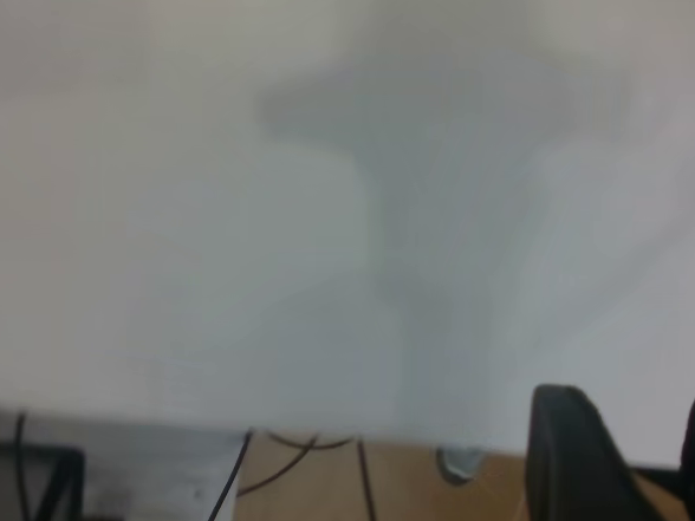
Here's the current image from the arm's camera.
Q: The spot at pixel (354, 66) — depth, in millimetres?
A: 288 mm
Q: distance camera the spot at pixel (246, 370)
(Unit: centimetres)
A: 34.5 cm
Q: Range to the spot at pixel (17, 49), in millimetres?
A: 273 mm
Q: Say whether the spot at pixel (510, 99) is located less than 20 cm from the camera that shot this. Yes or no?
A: No
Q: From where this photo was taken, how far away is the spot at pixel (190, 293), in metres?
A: 0.325 m
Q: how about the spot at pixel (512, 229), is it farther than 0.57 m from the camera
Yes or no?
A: No
